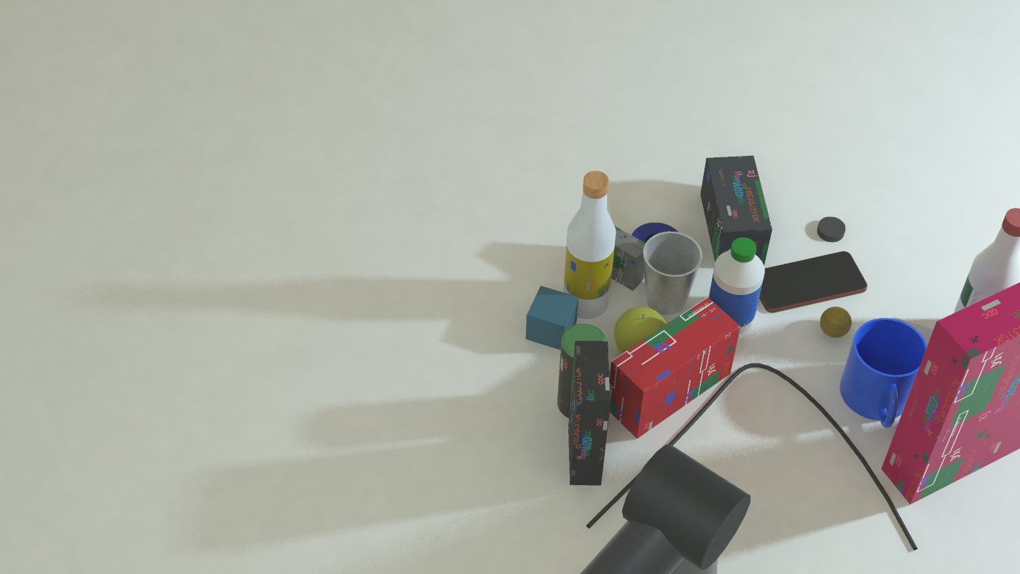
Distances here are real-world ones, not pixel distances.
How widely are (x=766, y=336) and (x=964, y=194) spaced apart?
391mm

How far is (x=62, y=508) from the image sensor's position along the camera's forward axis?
181.4 cm

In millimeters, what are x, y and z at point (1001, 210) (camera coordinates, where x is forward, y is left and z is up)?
(2130, -675, 105)

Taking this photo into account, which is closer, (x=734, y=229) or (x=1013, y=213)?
(x=1013, y=213)

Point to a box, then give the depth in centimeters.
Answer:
(589, 412), 172.4 centimeters

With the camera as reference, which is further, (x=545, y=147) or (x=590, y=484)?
(x=545, y=147)

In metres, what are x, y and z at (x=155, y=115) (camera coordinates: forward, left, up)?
(2.222, 0.508, 0.246)

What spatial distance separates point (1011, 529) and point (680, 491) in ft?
2.656

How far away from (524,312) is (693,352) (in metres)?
0.259

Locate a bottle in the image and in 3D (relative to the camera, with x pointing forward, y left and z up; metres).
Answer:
[590, 249], at (1.894, -0.098, 0.046)

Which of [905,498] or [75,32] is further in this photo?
[75,32]

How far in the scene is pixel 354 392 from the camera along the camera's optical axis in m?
1.923

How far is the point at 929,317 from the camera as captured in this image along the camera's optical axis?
201.1 centimetres

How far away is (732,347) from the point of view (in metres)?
1.898

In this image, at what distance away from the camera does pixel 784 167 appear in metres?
2.175

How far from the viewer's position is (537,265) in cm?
205.7

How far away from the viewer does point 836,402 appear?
192.5 centimetres

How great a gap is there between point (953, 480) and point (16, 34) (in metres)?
1.486

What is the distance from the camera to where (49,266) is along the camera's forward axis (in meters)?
2.043
